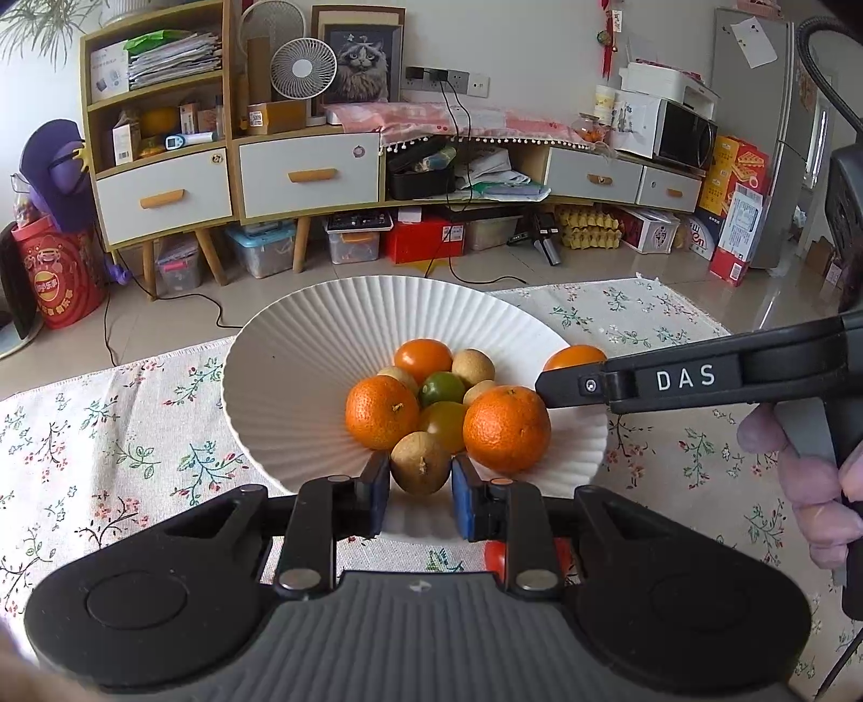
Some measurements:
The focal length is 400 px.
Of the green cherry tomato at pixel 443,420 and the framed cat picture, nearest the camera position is the green cherry tomato.
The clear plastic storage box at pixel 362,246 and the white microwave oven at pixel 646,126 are 115.5 centimeters apart.
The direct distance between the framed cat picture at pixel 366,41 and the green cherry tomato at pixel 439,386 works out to 120.4 centimeters.
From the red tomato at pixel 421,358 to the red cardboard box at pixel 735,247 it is 179.8 centimeters.
